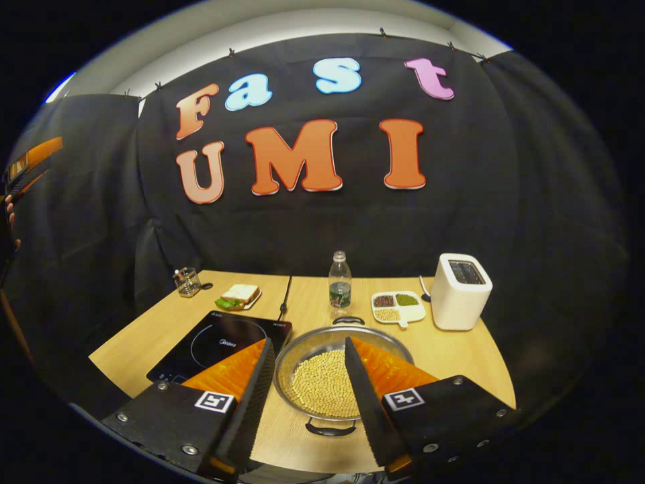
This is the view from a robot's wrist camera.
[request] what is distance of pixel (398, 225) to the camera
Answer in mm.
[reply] 759
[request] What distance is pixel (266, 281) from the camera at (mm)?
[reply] 777
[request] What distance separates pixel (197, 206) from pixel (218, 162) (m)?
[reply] 0.22
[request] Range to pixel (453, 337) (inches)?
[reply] 18
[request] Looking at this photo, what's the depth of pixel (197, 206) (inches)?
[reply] 31
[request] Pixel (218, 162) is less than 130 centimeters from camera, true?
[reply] yep
